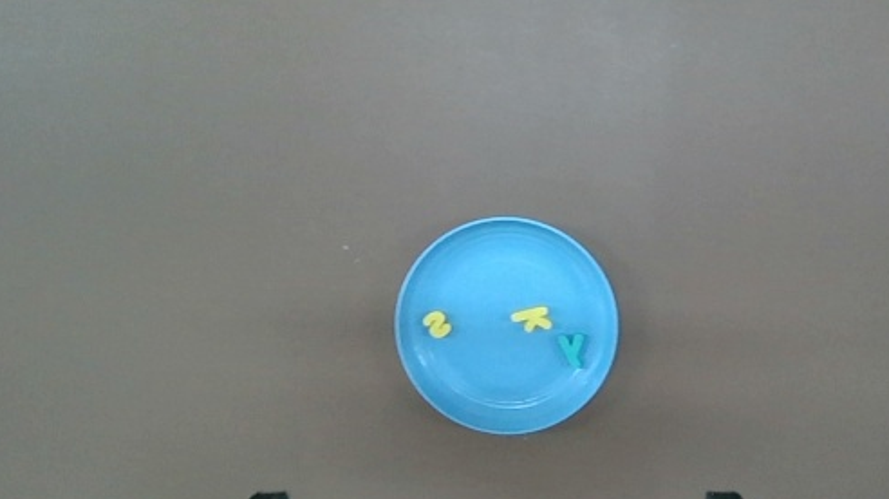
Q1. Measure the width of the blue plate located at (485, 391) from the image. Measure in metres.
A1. 0.200 metres.

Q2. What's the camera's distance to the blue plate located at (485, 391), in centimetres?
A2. 65.3 centimetres.

